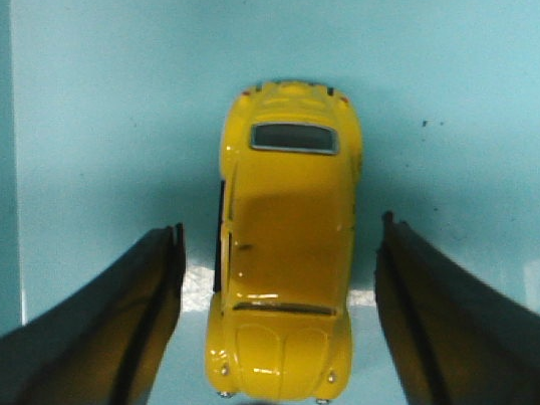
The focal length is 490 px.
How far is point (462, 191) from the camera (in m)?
0.177
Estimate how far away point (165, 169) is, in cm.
18.4
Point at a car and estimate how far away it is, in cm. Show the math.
Position in the image: (278, 334)
Edges: (218, 235), (353, 245)
Size in pixels = √((353 − 218)² + (245 − 235)²) = 135 px
True size ≈ 4.0 cm
Distance from the camera = focal length × true size / size in pixels = 490 × 4.0 / 135 = 14.5 cm
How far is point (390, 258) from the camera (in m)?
0.113
